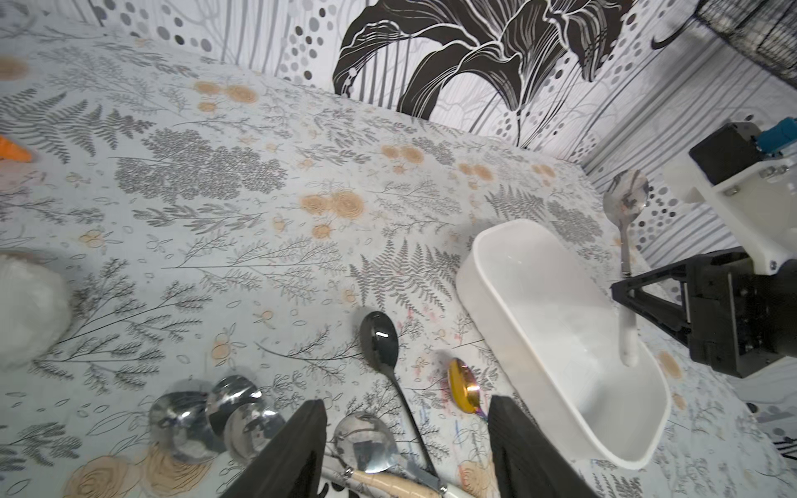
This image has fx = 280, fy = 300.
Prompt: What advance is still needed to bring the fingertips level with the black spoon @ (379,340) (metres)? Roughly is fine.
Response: ~0.13 metres.

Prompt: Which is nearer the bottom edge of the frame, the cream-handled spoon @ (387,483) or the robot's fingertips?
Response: The cream-handled spoon @ (387,483).

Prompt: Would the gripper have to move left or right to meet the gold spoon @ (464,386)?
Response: Right.

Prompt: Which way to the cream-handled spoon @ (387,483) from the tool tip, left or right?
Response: Left.

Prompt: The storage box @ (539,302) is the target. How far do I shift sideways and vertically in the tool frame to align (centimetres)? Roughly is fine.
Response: Right 19 centimetres and down 15 centimetres.

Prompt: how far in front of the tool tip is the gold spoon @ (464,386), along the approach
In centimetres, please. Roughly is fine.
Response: ~12 centimetres.

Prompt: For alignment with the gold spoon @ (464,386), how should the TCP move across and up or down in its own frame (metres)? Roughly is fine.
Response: Right 0.06 metres and down 0.14 metres.

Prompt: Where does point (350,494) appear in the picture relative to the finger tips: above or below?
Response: Below.

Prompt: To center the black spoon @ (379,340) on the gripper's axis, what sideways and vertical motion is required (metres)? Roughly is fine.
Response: Left 0.02 metres and down 0.10 metres.

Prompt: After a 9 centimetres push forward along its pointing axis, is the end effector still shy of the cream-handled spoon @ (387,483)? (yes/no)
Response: No.

